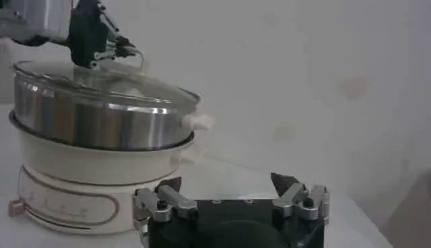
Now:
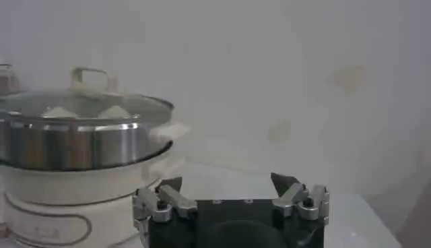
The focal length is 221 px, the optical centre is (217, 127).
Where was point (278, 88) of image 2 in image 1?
[288, 90]
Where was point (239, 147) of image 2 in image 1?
[242, 143]
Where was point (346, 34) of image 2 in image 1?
[357, 47]
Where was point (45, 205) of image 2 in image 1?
[73, 183]
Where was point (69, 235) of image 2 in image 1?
[95, 215]
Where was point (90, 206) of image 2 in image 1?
[120, 188]
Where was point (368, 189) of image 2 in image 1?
[357, 192]
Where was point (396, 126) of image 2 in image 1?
[389, 137]
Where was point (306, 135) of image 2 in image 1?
[308, 138]
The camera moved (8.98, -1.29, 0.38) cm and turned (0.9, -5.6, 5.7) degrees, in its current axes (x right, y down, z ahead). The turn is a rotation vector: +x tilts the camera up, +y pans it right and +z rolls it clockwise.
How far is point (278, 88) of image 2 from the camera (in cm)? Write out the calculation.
Match in image 1: (288, 90)
Lens distortion: small
Without the rotation = (288, 90) rotated by (-0.9, 5.6, -5.7) degrees = (308, 84)
Shift in x = 308 − 278 = 30 px
Pixels from centre = 308 − 217 = 91 px
Depth = (focal length × move right − pixels from centre × move ahead) ÷ shift = (221 × 8.98 − 91 × 0.38) ÷ 30 = (1984.58 − 34.58) ÷ 30 = 1950 ÷ 30 = 65.0 cm
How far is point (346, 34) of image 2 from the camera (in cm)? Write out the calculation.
Match in image 1: (357, 47)
Lens distortion: small
Without the rotation = (357, 47) rotated by (-0.9, 5.6, -5.7) degrees = (379, 30)
Shift in x = 379 − 346 = 33 px
Pixels from centre = 379 − 217 = 162 px
Depth = (focal length × move right − pixels from centre × move ahead) ÷ shift = (221 × 8.98 − 162 × 0.38) ÷ 33 = (1984.58 − 61.56) ÷ 33 = 1923.02 ÷ 33 = 58.3 cm
